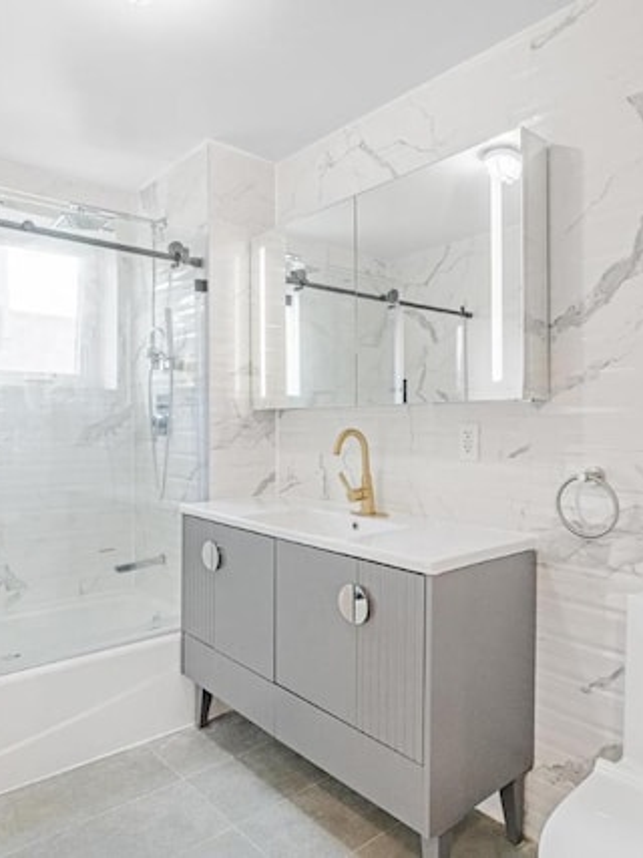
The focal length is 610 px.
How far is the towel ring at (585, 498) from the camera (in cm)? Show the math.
Opposite edges: (589, 468), (589, 541)
Actual size ~ 19.5 cm
Size in the image = 541 - 468 = 73 px
Depth = focal length * actual size / size in the image = 610 * 19.5 / 73 = 162.9 cm
